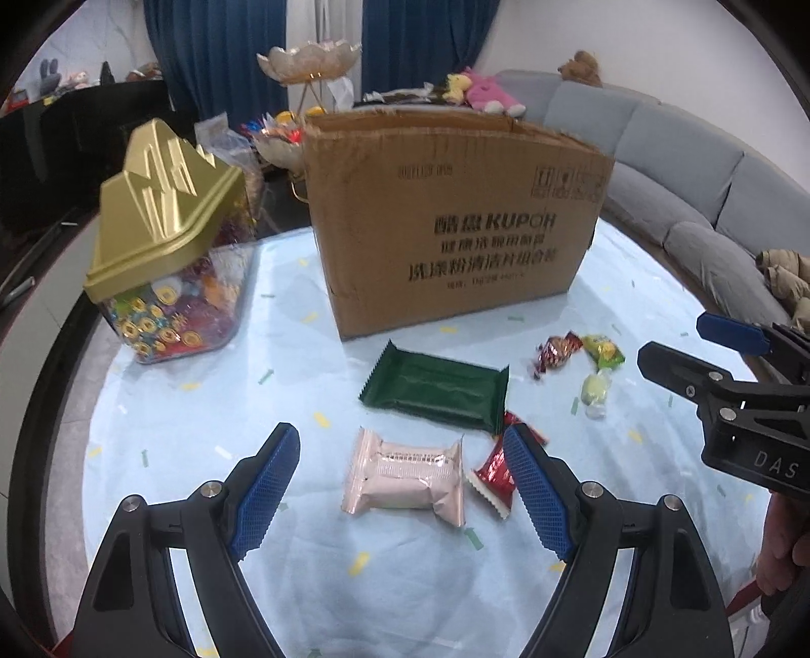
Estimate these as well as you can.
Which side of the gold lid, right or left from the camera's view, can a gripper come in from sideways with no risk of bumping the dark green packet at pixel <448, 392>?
left
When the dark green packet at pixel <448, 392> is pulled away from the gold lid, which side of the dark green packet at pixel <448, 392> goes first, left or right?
right
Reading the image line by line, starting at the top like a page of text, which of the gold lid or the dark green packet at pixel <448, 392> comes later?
the dark green packet
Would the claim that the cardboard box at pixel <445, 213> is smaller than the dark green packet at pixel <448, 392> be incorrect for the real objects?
yes
